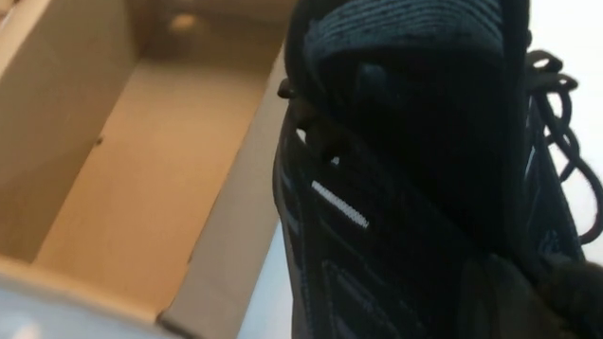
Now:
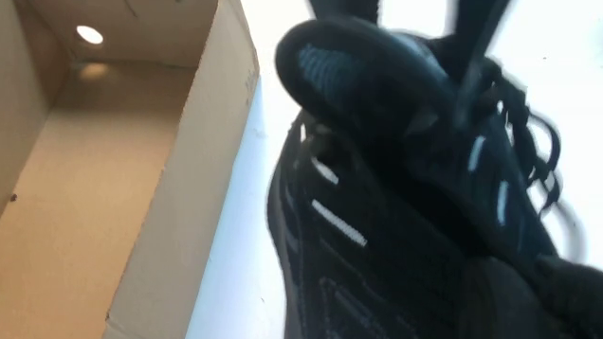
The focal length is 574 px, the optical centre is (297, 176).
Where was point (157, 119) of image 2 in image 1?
[242, 75]
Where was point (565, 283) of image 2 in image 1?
on the gripper
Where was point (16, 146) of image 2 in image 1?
[106, 91]
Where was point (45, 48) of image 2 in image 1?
out of view
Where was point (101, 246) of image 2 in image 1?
[181, 195]
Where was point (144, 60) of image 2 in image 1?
[233, 14]
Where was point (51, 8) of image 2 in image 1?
out of view
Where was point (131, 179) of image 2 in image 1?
[213, 132]
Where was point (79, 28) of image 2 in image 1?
out of view
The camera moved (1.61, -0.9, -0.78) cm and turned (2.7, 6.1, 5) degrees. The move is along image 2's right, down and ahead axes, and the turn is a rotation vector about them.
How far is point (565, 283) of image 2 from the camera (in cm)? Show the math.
In image 1: it moves with the camera, so can't triangulate
Depth ~ 9.4 cm
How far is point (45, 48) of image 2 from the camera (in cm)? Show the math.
In image 1: out of view, so can't triangulate
Depth ~ 56.4 cm
